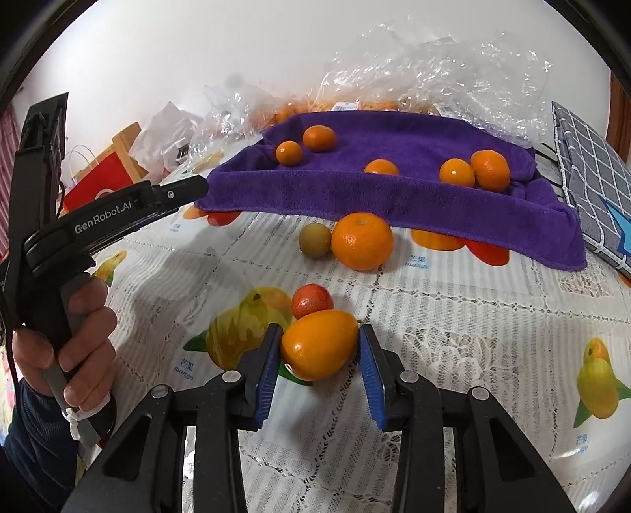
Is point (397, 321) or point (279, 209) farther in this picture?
point (279, 209)

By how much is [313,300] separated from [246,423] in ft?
0.250

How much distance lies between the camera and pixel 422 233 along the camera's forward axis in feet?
0.568

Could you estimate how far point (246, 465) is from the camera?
0.088 metres

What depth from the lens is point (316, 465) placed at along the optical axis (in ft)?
0.283

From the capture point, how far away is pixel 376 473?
0.258 feet

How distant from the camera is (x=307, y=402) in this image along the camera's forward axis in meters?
0.109

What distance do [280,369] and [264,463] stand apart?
0.054 m

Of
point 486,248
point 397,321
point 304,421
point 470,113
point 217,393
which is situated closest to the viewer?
point 217,393

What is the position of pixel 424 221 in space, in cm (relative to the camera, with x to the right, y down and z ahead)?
(7.9, -3.5, 17.0)

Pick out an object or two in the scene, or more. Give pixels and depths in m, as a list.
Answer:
- small brownish-green fruit [314, 239]: 0.161 m
- small red fruit [312, 300]: 0.130 m
- oval orange fruit [320, 349]: 0.101 m

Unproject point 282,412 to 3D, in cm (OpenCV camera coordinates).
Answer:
(-1.9, 7.3, 10.7)

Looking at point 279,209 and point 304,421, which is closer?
point 304,421

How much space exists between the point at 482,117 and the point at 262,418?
39.3cm

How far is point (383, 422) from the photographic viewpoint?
64mm

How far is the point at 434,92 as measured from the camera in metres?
0.280

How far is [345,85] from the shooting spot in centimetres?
36.0

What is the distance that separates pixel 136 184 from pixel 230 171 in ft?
0.453
